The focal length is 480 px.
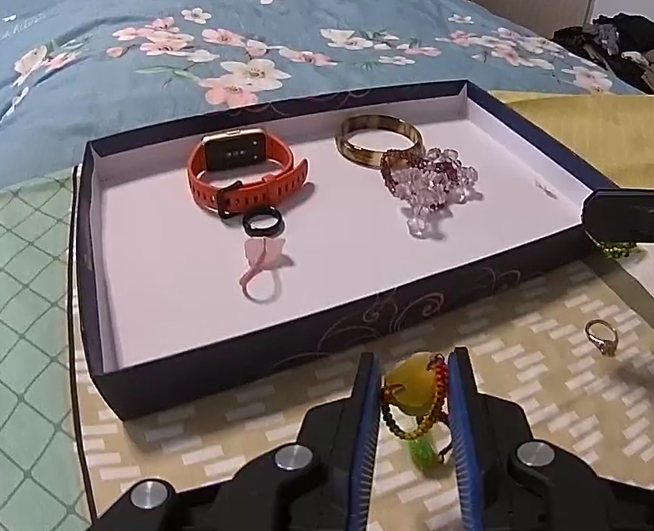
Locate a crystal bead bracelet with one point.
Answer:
(430,182)

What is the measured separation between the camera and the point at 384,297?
0.191 meters

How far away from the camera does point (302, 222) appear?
27.0 cm

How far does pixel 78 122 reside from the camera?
0.465 meters

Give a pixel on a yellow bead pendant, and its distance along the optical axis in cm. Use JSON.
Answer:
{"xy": [412, 387], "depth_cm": 12.1}

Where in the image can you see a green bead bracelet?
[617,250]

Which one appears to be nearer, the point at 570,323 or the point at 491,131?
the point at 570,323

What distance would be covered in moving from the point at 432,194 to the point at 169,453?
200 mm

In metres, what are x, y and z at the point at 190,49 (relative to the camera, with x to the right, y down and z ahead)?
(-0.209, -0.306, 0.627)

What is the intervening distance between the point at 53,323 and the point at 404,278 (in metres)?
0.182

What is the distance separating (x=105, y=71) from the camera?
21.30 inches

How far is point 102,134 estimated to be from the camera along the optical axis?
46.2cm

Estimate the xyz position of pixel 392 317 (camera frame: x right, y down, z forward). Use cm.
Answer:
(2.8, 2.2, 20.4)

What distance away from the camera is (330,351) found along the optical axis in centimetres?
20.2

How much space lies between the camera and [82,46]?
2.081ft

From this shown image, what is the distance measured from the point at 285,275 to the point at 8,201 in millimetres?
213

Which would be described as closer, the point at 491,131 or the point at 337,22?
the point at 491,131

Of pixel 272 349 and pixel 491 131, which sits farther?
pixel 491 131

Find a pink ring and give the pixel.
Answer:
[263, 271]

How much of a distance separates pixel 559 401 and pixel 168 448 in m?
0.164

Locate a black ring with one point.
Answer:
(261, 221)

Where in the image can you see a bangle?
(379, 139)

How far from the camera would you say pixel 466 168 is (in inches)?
11.48
